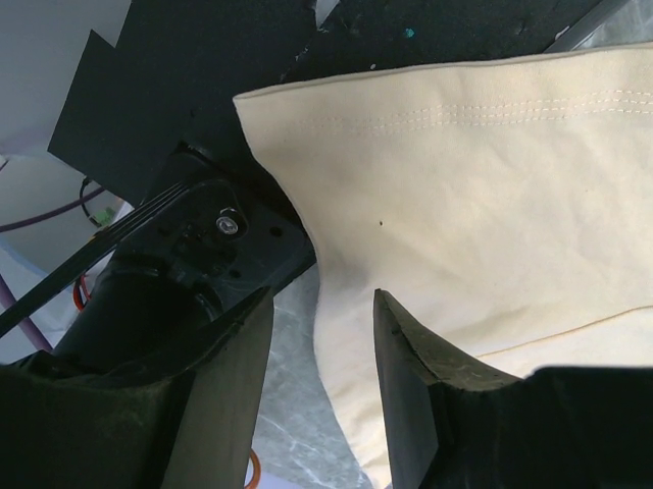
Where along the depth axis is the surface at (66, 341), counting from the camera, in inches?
approx. 6.6 inches
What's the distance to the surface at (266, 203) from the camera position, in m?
approx. 0.181 metres
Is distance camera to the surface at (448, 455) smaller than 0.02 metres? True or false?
false
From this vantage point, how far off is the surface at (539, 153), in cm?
approx. 15.3 centimetres
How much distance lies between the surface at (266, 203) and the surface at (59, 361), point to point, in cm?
approx. 10.1 centimetres
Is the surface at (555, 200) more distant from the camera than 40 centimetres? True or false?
false
